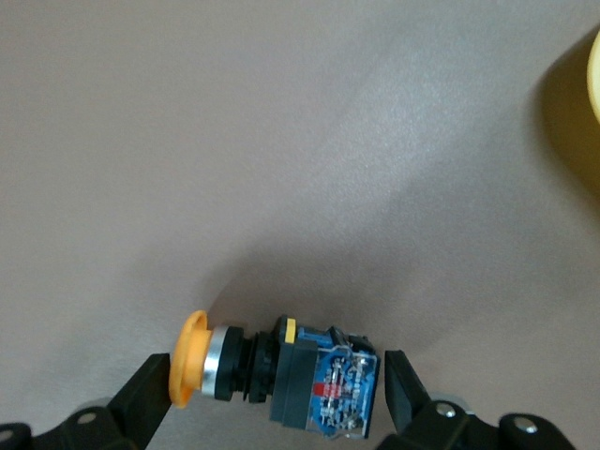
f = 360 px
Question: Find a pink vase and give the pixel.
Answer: Not visible

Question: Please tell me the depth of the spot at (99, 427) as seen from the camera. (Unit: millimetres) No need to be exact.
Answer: 99 mm

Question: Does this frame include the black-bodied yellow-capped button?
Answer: Yes

